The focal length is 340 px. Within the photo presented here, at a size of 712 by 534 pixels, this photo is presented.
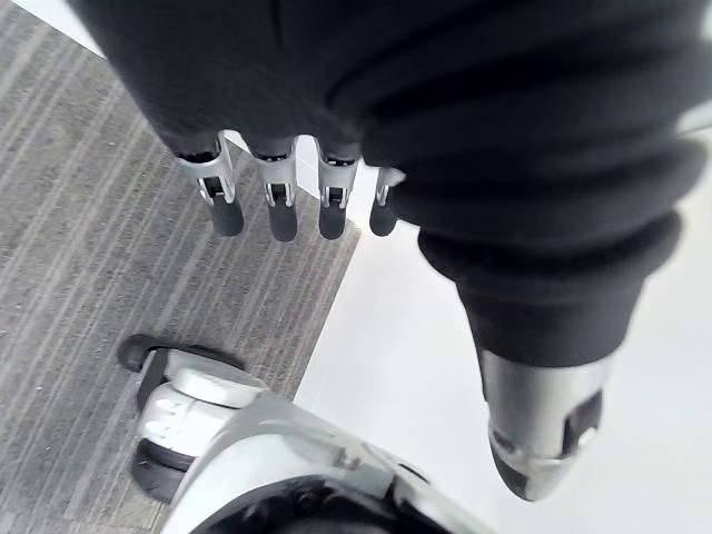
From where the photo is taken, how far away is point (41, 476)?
1.442ft

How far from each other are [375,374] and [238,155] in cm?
41.8

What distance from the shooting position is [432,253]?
74 millimetres

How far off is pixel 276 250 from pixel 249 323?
13.4 cm

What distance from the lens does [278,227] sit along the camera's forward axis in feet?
0.61

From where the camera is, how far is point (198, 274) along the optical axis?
53.6cm

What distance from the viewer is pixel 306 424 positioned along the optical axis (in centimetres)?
14.3

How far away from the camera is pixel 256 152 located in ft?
0.44

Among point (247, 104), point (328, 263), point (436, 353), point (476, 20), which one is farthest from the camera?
point (328, 263)

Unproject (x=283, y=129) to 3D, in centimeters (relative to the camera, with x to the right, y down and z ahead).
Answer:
(-2.0, -3.6, 8.2)

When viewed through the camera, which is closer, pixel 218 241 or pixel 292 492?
pixel 292 492

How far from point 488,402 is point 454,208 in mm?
53

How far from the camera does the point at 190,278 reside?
20.86 inches

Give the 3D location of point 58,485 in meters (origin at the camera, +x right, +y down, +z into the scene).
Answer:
(-0.417, 0.285, 0.448)

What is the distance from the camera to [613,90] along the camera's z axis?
0.163 ft

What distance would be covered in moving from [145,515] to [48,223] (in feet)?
1.45

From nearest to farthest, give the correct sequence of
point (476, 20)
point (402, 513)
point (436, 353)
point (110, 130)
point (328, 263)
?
point (476, 20)
point (402, 513)
point (436, 353)
point (110, 130)
point (328, 263)

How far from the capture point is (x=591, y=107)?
51 mm

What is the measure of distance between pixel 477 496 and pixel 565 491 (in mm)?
75

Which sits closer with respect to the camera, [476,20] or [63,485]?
[476,20]

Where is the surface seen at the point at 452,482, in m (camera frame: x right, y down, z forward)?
(0.081, 0.192, 0.314)

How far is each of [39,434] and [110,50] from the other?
23.38 inches

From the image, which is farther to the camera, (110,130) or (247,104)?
(110,130)
